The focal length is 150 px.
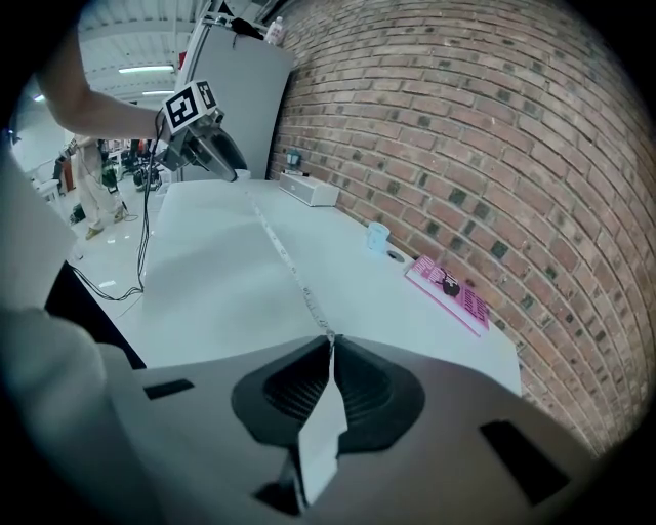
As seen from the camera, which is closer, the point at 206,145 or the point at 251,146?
the point at 206,145

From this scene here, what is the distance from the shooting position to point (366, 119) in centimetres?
44.2

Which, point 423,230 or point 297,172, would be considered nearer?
point 423,230

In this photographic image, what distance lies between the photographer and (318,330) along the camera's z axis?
19.4cm

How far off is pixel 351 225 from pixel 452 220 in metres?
0.321

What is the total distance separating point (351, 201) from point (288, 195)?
0.856ft

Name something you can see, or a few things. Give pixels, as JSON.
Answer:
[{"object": "tape", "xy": [285, 252]}]

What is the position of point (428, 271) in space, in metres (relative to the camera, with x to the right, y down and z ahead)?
(0.248, 0.025, 0.363)

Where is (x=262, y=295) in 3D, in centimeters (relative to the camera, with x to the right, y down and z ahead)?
(-10.1, 4.9, 21.0)

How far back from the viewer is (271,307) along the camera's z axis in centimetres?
20.1

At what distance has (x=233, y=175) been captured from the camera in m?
0.231

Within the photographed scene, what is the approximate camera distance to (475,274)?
1.178ft

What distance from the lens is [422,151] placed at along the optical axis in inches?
14.48

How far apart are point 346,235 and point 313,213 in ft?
0.494

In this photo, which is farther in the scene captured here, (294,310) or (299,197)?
(299,197)

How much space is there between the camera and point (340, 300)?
248 mm

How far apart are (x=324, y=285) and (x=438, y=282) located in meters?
0.279

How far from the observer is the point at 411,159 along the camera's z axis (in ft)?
1.307
